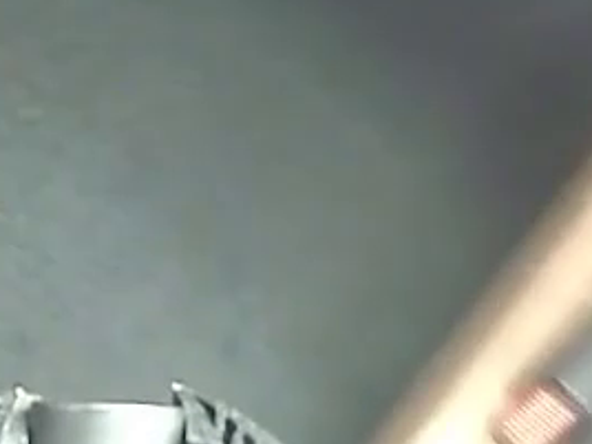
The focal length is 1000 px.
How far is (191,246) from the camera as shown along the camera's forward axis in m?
0.24

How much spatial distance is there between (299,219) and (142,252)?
0.04m

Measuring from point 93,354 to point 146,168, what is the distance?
0.05 m

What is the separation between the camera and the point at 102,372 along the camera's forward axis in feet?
0.75

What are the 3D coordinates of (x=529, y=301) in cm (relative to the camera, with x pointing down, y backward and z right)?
(2.0, -26.2, 5.7)

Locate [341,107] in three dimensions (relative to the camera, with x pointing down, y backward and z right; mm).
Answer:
(-30, -268, 11)

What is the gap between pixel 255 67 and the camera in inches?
10.32

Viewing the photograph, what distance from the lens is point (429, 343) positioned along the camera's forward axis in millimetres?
260

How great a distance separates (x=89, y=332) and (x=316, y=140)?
3.08 inches

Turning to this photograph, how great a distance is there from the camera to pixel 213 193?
0.817 ft

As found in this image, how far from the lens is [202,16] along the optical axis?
0.855 feet

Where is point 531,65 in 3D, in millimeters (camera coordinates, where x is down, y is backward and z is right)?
(-43, -294, 64)

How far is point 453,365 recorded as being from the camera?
0.26 metres

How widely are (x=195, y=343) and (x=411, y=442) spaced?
0.183 ft

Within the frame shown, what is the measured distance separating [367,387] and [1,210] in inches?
3.91

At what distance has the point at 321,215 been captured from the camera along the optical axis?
0.847ft

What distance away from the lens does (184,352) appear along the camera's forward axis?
23.6cm
